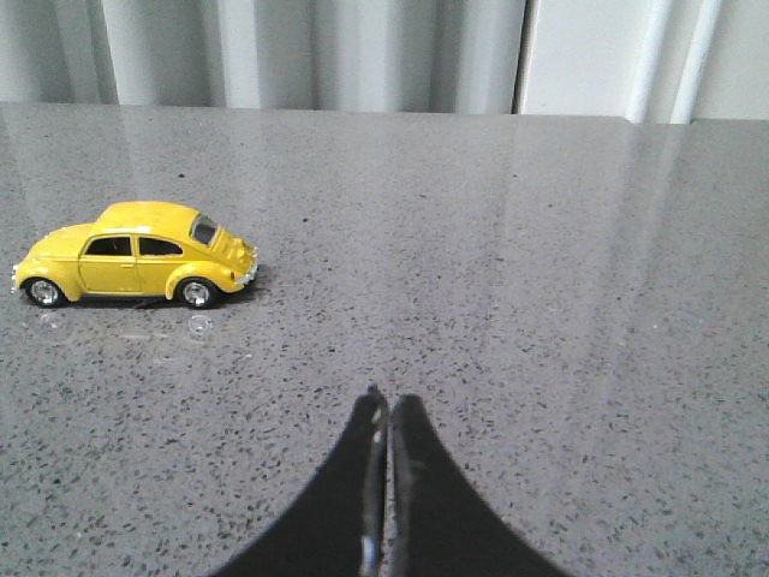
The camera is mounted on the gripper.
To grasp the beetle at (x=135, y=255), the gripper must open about 4.8cm.
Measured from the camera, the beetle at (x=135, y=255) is 27.2cm away.
